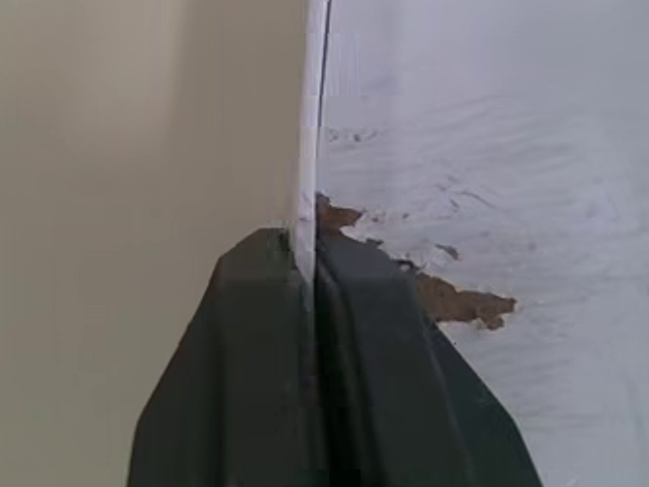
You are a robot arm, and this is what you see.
Where along the depth axis is point [443, 275], counting from the camera?
(A) 6.8 centimetres (B) 4.1 centimetres (C) 19.2 centimetres (D) 11.5 centimetres
Answer: D
In three-dimensional space, how far apart are point [546, 330] and point [523, 104]?
(A) 0.3 centimetres (B) 1.5 centimetres (C) 0.7 centimetres (D) 3.3 centimetres
Answer: D
From where this photo was taken, how far away is point [546, 330]?
(A) 11.5 centimetres (B) 20.6 centimetres
Answer: A
